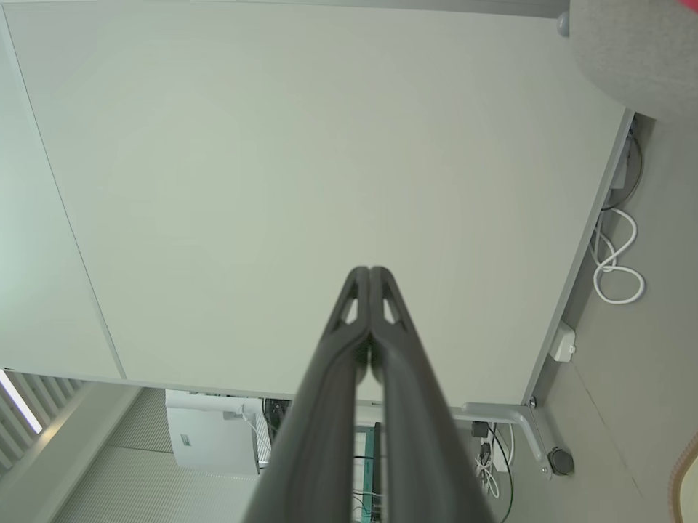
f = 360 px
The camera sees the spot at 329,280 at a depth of 85.4 cm.
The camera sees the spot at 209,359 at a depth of 102.1 cm.
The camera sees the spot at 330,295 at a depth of 87.6 cm.
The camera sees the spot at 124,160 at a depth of 75.2 cm.
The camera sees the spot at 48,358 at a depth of 108.4 cm.
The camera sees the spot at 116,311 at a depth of 96.2 cm.
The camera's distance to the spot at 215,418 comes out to 142.1 cm.
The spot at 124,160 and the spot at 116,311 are 42.7 cm apart.
